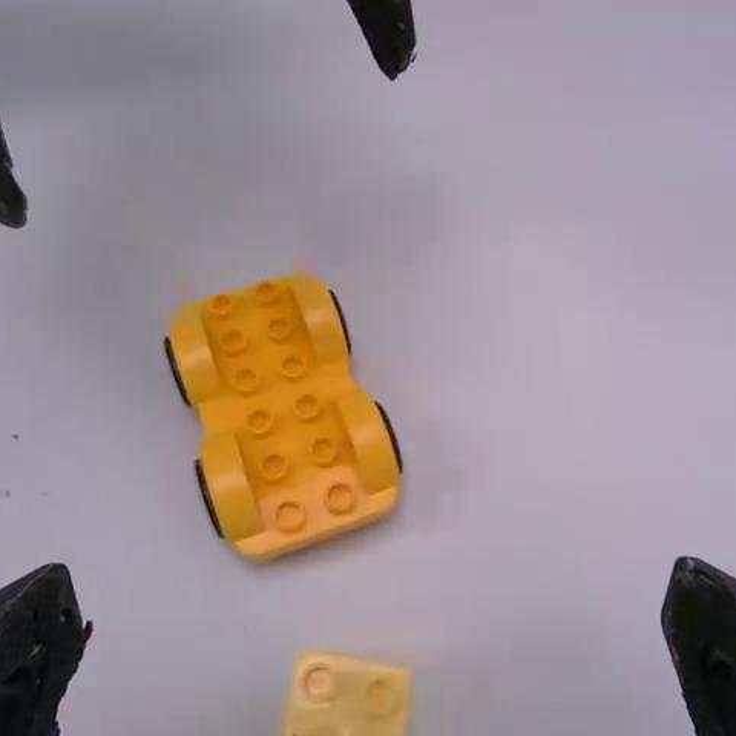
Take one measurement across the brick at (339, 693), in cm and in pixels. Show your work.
Real size ≈ 3.2 cm
Endpoints: (289, 693), (413, 693)
Apparent size = 413 − 289 = 124 px
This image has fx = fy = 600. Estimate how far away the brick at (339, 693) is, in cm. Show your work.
Distance from the camera = focal length × real size ÷ apparent size = 600 × 3.2 ÷ 124 = 15.5 cm
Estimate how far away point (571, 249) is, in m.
0.257
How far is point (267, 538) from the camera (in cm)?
17.6
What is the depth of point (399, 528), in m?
0.198
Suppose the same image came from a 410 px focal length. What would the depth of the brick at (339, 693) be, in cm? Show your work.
Distance from the camera = focal length × real size ÷ apparent size = 410 × 3.2 ÷ 124 = 10.6 cm
